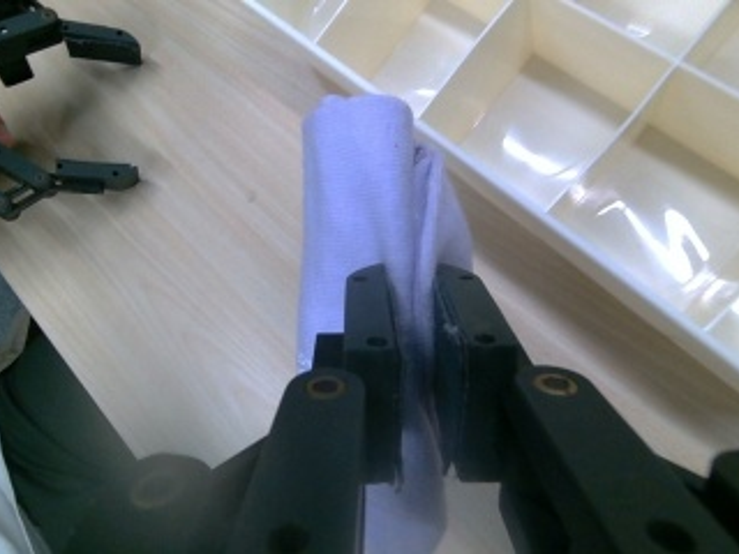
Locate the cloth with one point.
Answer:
(372,220)

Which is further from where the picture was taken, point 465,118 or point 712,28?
point 465,118

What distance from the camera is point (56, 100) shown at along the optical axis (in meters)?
0.321

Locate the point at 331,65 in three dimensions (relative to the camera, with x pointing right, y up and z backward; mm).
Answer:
(-12, 69, -163)

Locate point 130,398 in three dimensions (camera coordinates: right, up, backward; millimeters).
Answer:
(-132, -67, -274)

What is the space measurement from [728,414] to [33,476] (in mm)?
440

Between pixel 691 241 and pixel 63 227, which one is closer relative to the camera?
pixel 691 241

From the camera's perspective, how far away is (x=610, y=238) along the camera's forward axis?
19.6 centimetres

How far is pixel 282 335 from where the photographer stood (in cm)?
24.6

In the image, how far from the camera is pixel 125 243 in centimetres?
28.8

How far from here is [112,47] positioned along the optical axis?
0.279 meters

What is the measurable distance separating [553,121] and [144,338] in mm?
233

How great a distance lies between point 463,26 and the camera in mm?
227

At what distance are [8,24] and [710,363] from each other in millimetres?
355

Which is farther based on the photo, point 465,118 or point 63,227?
point 63,227

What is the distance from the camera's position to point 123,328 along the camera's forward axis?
0.281 meters

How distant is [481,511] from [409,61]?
7.90 inches

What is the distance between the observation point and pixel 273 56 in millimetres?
263
